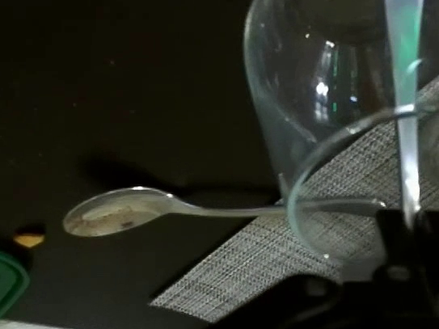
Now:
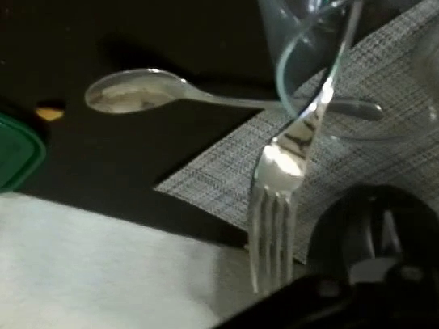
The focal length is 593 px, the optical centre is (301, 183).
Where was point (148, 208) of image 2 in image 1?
[144, 324]
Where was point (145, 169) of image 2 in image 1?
[138, 285]
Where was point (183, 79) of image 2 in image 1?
[168, 194]
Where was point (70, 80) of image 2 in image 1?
[48, 204]
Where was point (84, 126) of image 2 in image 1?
[67, 249]
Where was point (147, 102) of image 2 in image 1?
[131, 221]
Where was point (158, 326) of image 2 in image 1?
out of view
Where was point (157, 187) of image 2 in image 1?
[152, 302]
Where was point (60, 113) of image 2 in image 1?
[40, 238]
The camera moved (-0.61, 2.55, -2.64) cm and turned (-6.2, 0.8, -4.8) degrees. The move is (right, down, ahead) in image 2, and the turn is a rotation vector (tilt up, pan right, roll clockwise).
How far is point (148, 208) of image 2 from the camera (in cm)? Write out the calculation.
In image 1: (144, 324)
Lens distortion: small
Corrected for the turn = (144, 324) rotated by (6.2, -0.8, 4.8) degrees = (130, 244)
Parallax in y = 244 - 208 = 36 px
Pixels from centre = 244 - 183 = 61 px
Depth = (focal length * move down - pixels from centre * move ahead) / parallax = (593 * 2.55 - 61 * (-2.64)) / 36 = (1512.15 - (-161.04)) / 36 = 1673.19 / 36 = 46.5 cm
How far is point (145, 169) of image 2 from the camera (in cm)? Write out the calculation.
In image 1: (138, 285)
Lens distortion: small
Corrected for the turn = (138, 285) rotated by (6.2, -0.8, 4.8) degrees = (126, 206)
Parallax in y = 206 - 169 = 37 px
Pixels from centre = 206 - 183 = 23 px
Depth = (focal length * move down - pixels from centre * move ahead) / parallax = (593 * 2.55 - 23 * (-2.64)) / 37 = (1512.15 - (-60.72)) / 37 = 1572.87 / 37 = 42.5 cm
